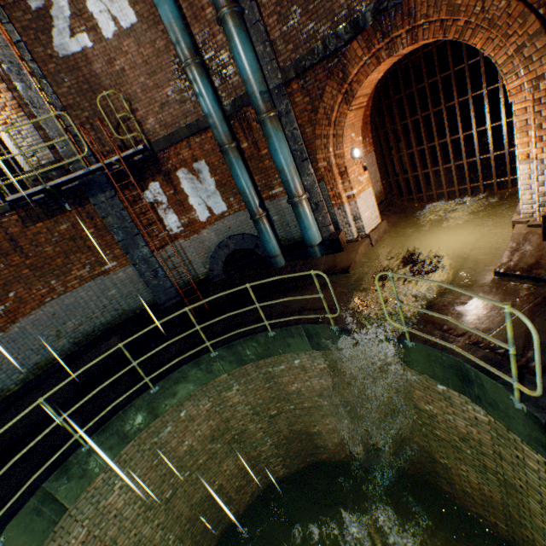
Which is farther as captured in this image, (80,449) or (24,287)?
(24,287)

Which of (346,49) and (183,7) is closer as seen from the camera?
(346,49)

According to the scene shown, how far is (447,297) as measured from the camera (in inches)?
188

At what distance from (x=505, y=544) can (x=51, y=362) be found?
37.5 ft

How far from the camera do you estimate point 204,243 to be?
885 centimetres

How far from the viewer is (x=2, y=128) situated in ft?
22.2

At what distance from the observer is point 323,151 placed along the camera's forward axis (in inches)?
274

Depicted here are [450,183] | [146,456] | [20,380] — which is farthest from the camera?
[450,183]

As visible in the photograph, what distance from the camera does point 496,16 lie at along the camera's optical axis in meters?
4.05

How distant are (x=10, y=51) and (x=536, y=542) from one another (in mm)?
14401

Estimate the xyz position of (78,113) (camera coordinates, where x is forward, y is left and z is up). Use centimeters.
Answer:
(723, 516, 421)

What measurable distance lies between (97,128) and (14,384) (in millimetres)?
7018

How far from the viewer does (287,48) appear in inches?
248

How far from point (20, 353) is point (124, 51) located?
8.23m

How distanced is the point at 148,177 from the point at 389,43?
6.73 m

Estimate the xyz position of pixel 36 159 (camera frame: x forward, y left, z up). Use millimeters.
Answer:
(7129, 6182, 2952)

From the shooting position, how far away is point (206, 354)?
621 cm

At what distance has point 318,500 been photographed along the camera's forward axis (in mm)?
8812

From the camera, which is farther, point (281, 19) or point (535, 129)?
point (281, 19)

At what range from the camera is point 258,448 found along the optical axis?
770 cm

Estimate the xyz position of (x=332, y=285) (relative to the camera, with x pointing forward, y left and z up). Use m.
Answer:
(6.69, -1.45, -0.30)

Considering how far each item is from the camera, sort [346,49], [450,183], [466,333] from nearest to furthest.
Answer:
[466,333] < [346,49] < [450,183]

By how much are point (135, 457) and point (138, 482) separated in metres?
0.56
